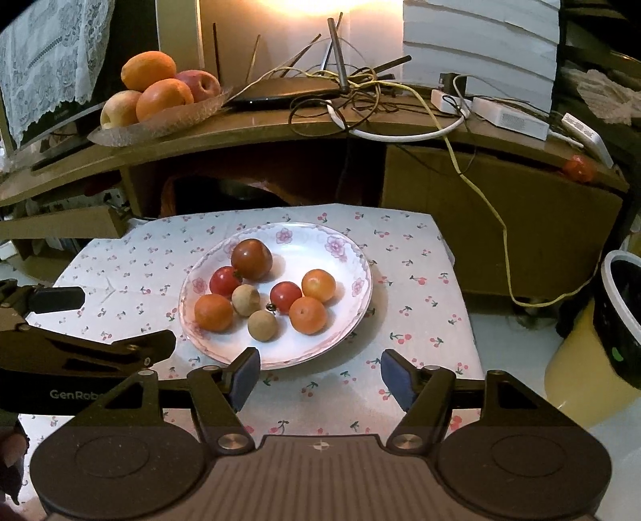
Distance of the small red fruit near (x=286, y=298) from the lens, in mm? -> Approximately 256 mm.
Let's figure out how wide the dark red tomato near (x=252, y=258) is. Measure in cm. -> Approximately 3.6 cm.
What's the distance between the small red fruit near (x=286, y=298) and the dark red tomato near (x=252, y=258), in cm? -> Approximately 5.7 cm.
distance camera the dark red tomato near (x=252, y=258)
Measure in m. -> Approximately 0.281 m.
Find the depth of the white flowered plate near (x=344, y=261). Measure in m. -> Approximately 0.296 m.
